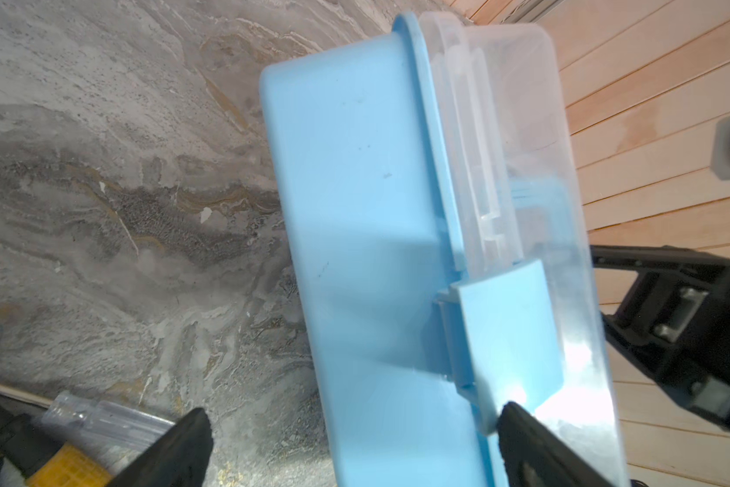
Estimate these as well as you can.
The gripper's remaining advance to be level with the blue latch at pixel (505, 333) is 2.0 cm.
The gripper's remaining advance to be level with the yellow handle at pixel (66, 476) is 2.6 cm.
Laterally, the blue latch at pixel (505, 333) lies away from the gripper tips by 5.5 cm to the right.
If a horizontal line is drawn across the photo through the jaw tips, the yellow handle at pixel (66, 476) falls below it.
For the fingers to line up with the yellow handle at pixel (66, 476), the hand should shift 14.6 cm to the left.
